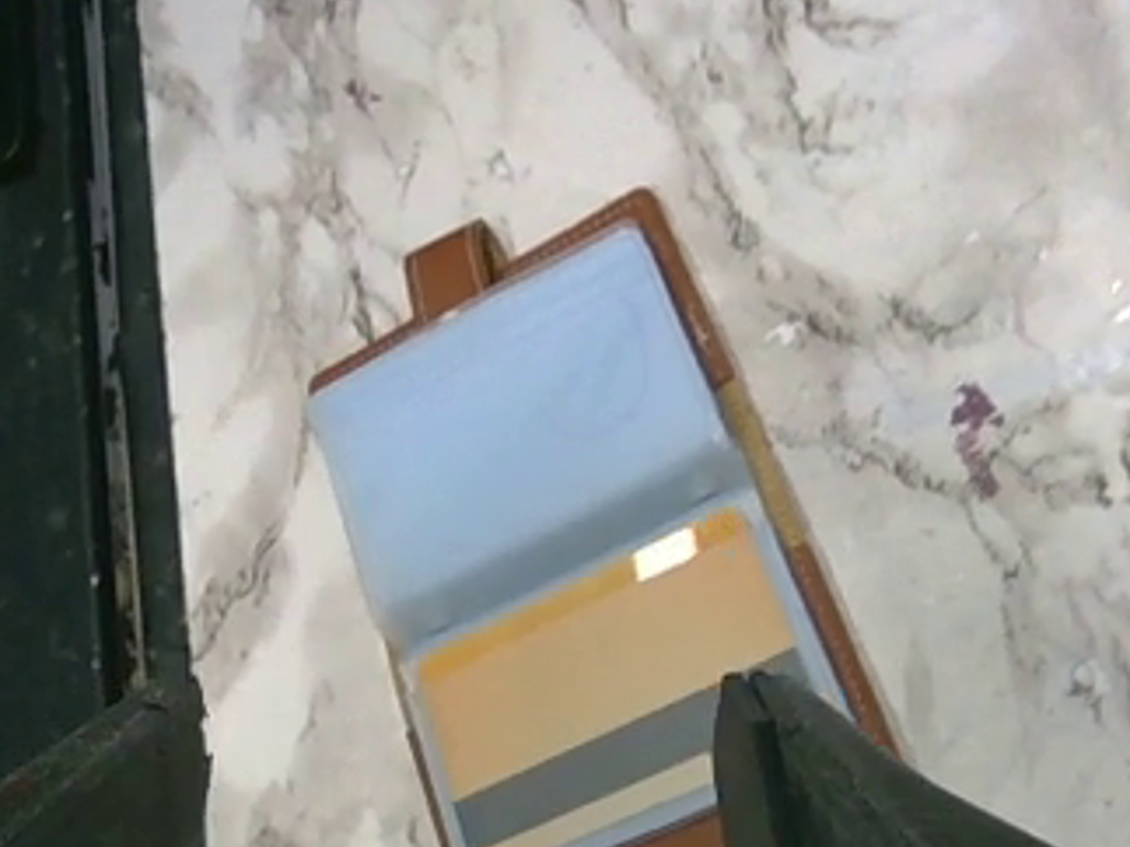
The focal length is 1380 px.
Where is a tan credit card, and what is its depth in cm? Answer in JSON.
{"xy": [568, 712], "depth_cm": 30.4}
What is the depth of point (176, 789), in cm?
13.5
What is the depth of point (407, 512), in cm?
32.9
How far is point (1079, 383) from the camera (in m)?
0.281
